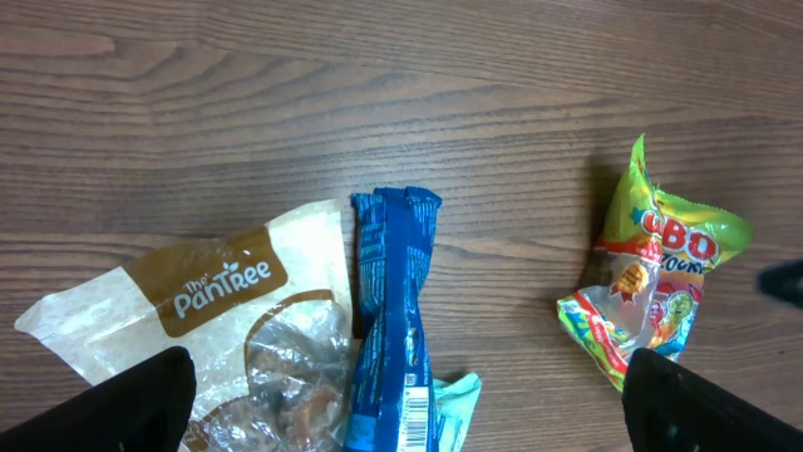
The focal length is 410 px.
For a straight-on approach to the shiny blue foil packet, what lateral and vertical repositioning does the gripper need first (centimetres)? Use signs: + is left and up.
(0.6, -12.0)
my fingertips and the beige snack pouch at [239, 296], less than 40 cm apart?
yes
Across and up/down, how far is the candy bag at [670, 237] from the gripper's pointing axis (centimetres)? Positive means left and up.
(-19.6, -6.5)
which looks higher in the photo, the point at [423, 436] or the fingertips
the fingertips
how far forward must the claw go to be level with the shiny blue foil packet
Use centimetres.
8.2
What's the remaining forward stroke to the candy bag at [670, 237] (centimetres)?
19.3
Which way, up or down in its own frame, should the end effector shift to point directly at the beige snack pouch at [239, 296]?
down
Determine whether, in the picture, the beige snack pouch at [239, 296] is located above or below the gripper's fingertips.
above
